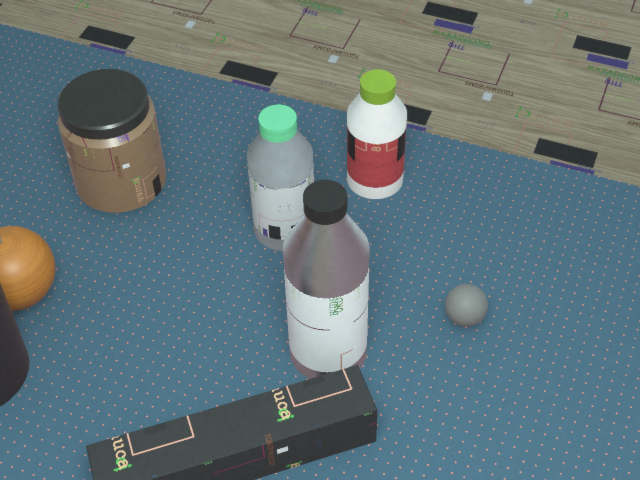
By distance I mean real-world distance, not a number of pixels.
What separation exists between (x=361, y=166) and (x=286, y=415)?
0.264 m

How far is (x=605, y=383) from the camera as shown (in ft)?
2.782

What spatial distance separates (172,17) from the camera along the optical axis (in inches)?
101.78

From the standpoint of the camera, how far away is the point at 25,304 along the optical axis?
0.879 meters

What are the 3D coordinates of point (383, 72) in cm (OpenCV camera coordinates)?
(5.3, -14.1, 91.2)

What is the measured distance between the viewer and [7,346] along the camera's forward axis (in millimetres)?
817

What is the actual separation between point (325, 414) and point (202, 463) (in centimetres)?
9.4

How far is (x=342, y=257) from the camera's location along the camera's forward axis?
0.750 m

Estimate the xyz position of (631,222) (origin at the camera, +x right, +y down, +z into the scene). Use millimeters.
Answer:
(274, -15, 955)

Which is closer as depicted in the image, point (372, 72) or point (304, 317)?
point (304, 317)

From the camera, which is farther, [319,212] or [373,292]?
[373,292]

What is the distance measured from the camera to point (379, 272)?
0.923 m

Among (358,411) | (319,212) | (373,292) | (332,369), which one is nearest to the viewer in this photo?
(319,212)

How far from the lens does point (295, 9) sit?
8.521 feet

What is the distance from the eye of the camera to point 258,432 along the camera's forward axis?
0.771 m

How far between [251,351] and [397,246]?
16.4cm

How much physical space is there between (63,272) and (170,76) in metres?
0.261

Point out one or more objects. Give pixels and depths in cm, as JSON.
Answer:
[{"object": "jar", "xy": [111, 140], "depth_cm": 90.4}]
